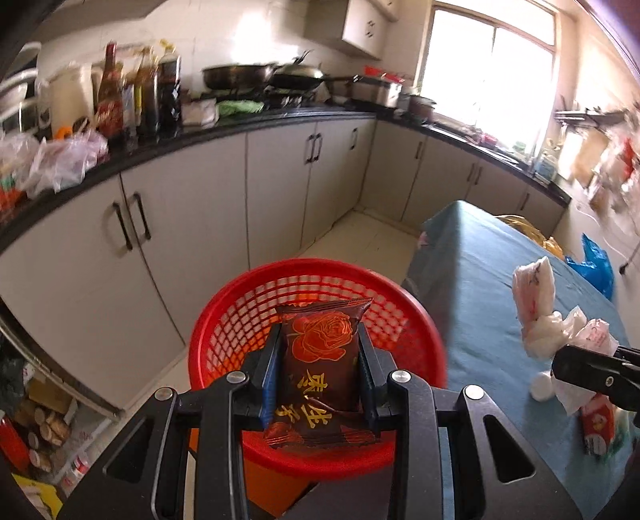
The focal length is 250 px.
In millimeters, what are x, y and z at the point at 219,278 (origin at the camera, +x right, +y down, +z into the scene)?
(-359, 45, 836)

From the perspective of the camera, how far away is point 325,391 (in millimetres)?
86

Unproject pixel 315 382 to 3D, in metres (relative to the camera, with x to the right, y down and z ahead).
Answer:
(-0.001, 0.045, 0.088)

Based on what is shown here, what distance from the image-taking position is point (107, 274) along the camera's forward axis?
423 millimetres

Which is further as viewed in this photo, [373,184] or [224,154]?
[373,184]

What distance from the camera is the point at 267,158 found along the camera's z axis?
2.507ft

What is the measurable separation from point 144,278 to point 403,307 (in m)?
0.628

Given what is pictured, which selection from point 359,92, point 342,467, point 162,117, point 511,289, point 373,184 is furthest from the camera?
point 373,184

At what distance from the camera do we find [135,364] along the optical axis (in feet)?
1.912

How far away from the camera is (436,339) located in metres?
0.194

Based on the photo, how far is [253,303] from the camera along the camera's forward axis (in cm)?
24.4

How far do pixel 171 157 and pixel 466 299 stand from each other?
2.064ft

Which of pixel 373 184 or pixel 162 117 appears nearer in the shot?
pixel 162 117

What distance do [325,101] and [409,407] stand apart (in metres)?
1.752

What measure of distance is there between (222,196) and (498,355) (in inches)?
29.13

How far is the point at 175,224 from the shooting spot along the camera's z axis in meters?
0.563

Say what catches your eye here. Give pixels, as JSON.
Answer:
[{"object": "red mesh basket", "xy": [224, 320]}]

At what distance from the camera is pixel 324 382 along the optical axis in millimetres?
88
